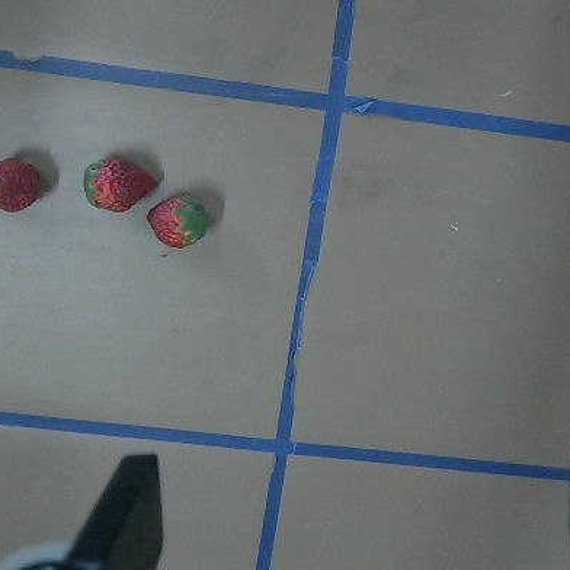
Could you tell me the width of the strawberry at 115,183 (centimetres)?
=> I'd put it at 3.6 centimetres.
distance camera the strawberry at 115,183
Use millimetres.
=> 386 millimetres or so.
